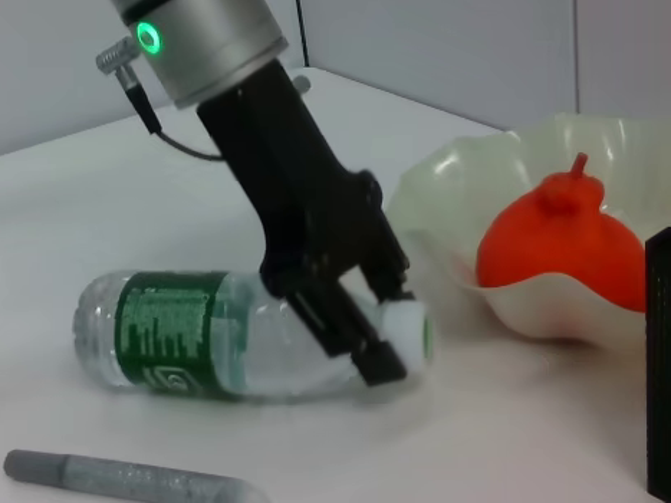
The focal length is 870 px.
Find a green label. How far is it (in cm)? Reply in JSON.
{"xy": [164, 308], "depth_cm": 42.3}
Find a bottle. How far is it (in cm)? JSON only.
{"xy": [187, 334], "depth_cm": 41.3}
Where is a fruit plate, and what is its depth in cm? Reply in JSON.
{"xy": [449, 200], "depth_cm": 52.9}
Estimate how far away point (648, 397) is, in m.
0.32
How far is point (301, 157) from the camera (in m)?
0.36
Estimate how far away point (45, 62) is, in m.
0.87
